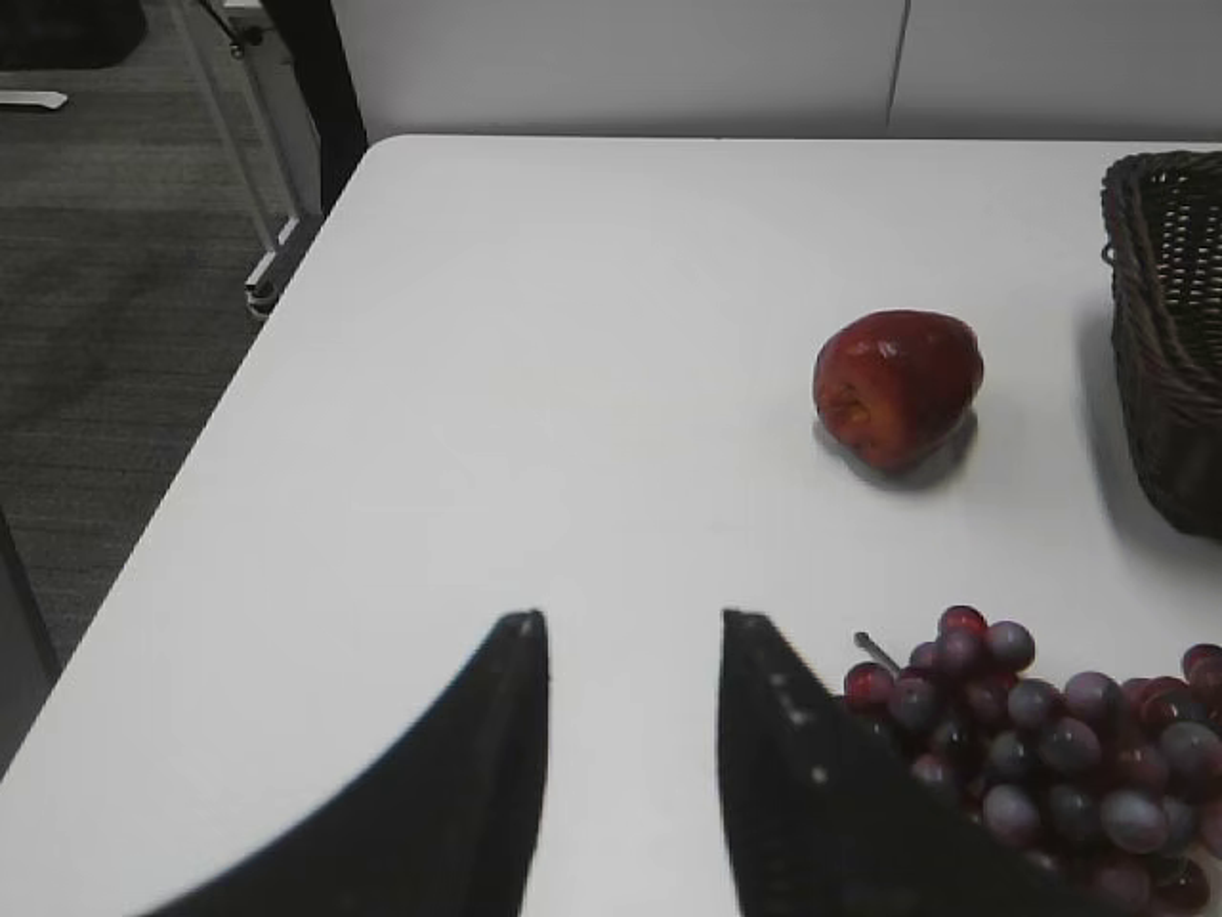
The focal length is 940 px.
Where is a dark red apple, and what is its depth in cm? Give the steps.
Position in the image: (898, 386)
Opposite edges: (812, 395), (976, 395)
Size in the image = 976 - 812 = 164 px
Real size: about 7.1 cm
Depth = focal length * real size / size in the image = 940 * 7.1 / 164 = 40.7 cm
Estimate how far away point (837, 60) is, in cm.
62.9
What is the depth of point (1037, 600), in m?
0.393
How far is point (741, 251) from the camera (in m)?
0.569
